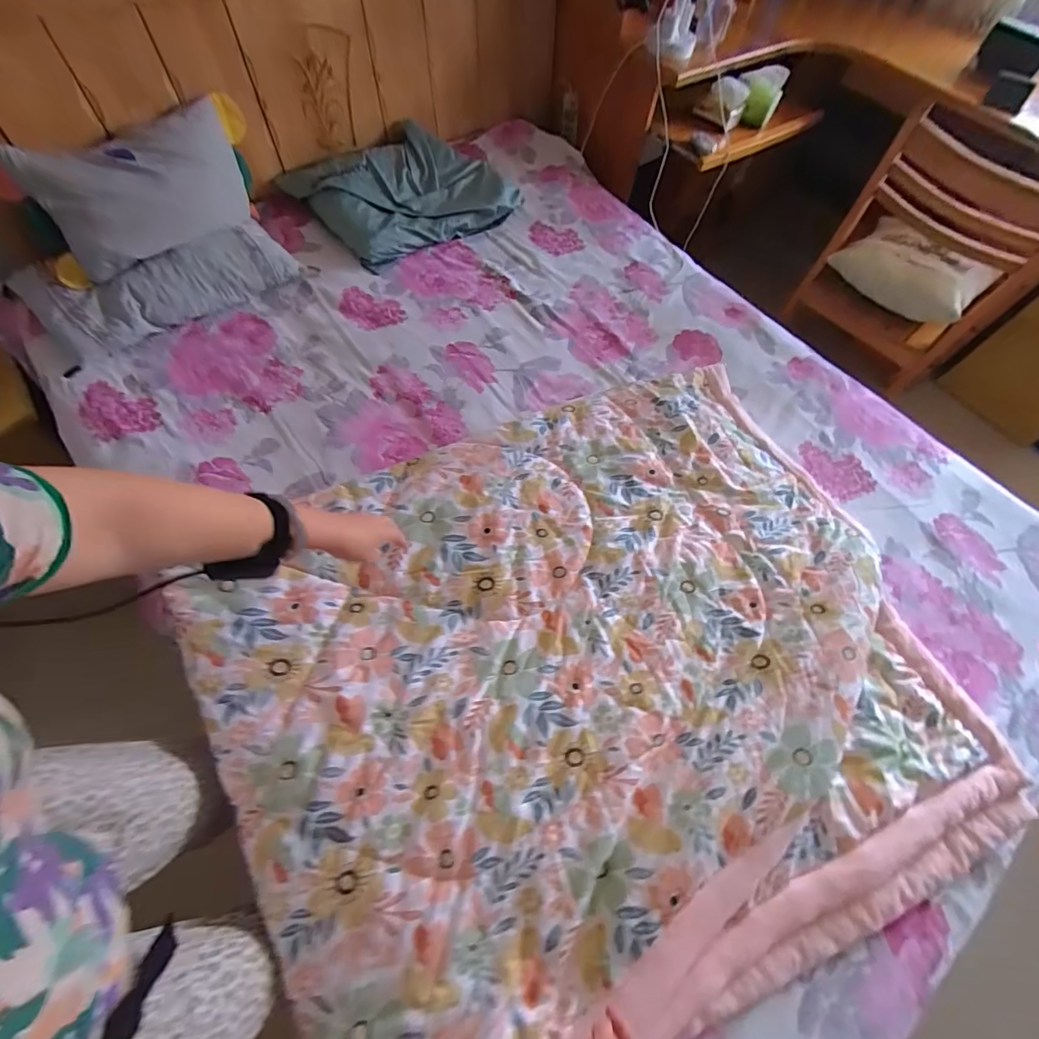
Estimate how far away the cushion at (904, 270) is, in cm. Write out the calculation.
Edge pixels: (827, 261), (1001, 274)
True span: about 47.8 cm
Apparent span = sqrt((1001 - 827)^2 + (274 - 261)^2) = 174 px
Focal length: about 470 px
Distance = focal length * true span / apparent span = 470 * 47.8 / 174 = 129.1 cm
